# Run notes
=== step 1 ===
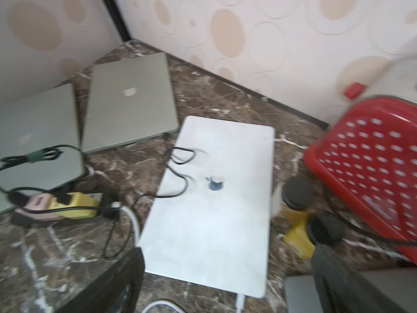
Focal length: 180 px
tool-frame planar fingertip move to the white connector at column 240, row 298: right: 0.016 metres / down: 0.207 metres
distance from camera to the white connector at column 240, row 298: 0.262 metres
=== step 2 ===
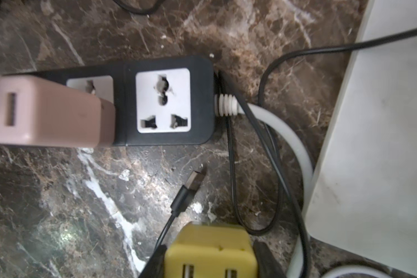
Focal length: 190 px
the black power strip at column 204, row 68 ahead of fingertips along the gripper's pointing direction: 0.051 metres
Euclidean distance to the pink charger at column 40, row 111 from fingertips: 0.095 metres
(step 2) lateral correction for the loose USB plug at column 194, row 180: left
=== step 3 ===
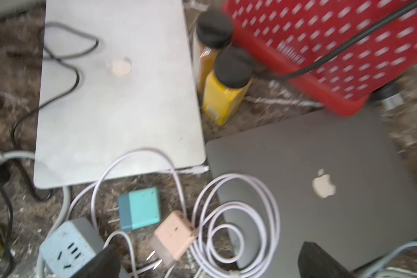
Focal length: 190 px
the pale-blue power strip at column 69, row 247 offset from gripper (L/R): left: 0.153 metres
